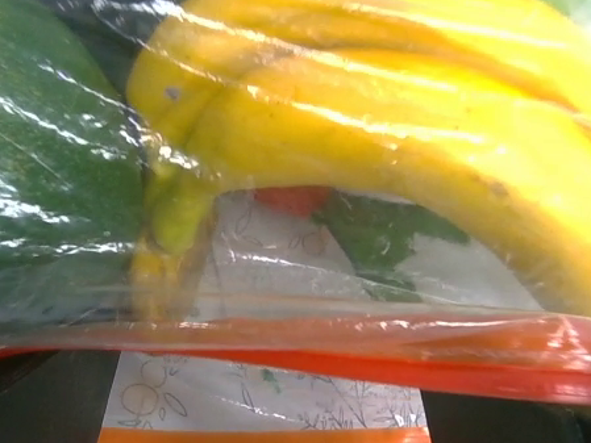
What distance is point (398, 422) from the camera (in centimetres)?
19.3

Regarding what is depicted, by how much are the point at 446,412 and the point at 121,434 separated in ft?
0.374

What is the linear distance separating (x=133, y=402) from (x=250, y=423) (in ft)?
0.139

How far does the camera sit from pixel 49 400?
3.84 inches

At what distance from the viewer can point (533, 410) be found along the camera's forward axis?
8.1 cm

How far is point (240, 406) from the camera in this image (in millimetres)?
182

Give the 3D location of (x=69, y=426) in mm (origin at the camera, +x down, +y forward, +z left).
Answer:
(44, 107, 49)

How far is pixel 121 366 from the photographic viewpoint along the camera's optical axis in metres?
0.176

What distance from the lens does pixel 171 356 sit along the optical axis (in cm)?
17.9

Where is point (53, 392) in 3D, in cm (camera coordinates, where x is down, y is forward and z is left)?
(3.4, 10.0, 4.9)

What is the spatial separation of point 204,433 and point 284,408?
0.030m

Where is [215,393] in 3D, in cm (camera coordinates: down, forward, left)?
(6.2, 18.1, 2.9)

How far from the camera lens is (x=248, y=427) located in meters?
0.182

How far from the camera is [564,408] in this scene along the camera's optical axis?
0.079 m

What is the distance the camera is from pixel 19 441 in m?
0.086
